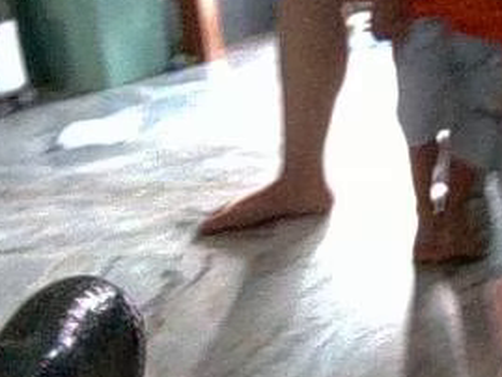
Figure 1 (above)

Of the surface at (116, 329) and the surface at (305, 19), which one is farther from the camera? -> The surface at (305, 19) is deeper.
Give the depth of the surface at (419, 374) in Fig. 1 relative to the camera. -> 807 millimetres, roughly.
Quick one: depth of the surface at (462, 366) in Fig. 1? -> 809 millimetres, roughly.
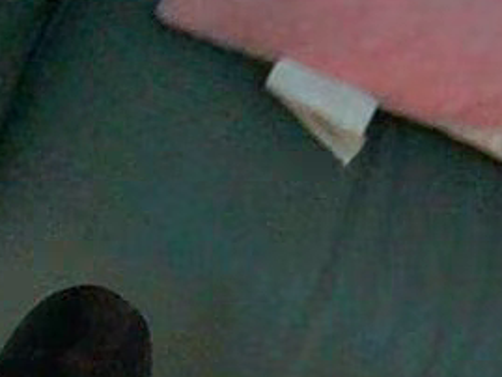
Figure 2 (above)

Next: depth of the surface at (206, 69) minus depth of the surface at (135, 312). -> The surface at (206, 69) is farther by 238 millimetres.
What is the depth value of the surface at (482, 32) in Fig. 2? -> Its depth is about 304 millimetres.
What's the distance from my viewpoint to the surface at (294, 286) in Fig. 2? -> 321 millimetres.
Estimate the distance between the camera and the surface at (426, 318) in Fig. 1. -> About 901 millimetres from the camera.
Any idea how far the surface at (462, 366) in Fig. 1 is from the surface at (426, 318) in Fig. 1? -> It comes to 102 millimetres.
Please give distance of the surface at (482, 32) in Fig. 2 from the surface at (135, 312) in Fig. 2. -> Somewhere around 246 millimetres.
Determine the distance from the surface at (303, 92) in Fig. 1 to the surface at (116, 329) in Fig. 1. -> Straight line: 1067 millimetres.
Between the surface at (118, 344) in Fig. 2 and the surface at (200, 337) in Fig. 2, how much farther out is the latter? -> By about 232 millimetres.
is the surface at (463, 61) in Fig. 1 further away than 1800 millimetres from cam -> No
